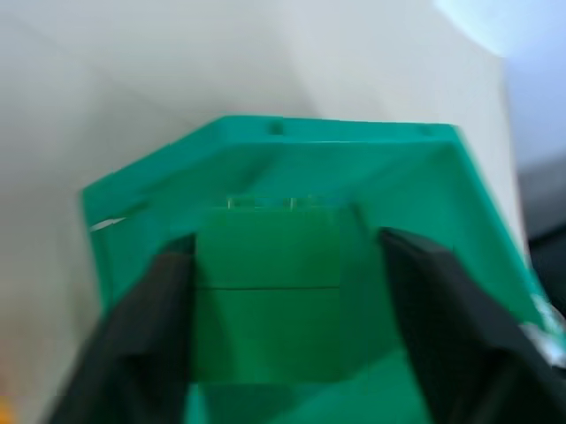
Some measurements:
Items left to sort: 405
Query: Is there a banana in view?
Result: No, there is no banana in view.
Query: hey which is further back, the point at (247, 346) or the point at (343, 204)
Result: Depth comparison of the point at (247, 346) and the point at (343, 204): the farther is the point at (343, 204).
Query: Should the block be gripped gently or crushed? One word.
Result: Gently
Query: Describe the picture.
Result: Two dark, blurry gripper fingers are on either side of a green block, with a green bin on a pale surface behind it.
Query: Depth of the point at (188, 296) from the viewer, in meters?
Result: The estimated depth of the point at (188, 296) from the camera is 0.08 m.
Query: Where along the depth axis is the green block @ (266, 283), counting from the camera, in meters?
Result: The green block @ (266, 283) sits 0.09 m from the camera.
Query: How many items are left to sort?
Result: 405 items
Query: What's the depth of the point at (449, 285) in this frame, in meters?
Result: Measured from the camera, the point at (449, 285) is 0.07 m away.
